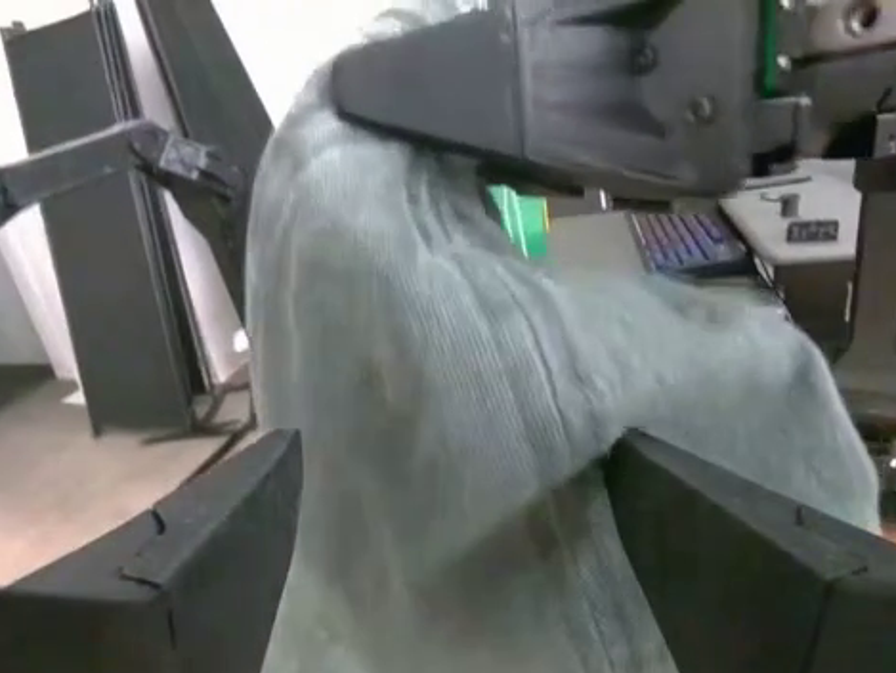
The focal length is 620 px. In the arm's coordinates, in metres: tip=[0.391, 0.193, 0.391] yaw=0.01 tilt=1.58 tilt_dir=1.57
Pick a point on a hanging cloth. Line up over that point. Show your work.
Hanging cloth: at (451, 440)
Spot straight below the gripper: (464, 447)
Error right in the image ≈ -0.002 m
Error up in the image ≈ -0.002 m
Image right, in the arm's axes = (cos(yaw), sin(yaw)) = (cos(0.01), sin(0.01)) = (1.000, 0.010)
Image up, in the arm's axes = (-sin(yaw), cos(yaw)) = (-0.010, 1.000)
Move = error right · image right + error up · image up = -0.002 · (1.000, 0.010) + (-0.002) · (-0.010, 1.000) = (-0.002, -0.002) m
Goal = tip + move = (0.391, 0.193) + (-0.002, -0.002) = (0.389, 0.191) m
Length of the move = √((-0.002)² + (-0.002)²) = 0.003 m
Lined up before moving (within 0.02 m)? 0.003 < 0.02, so yes
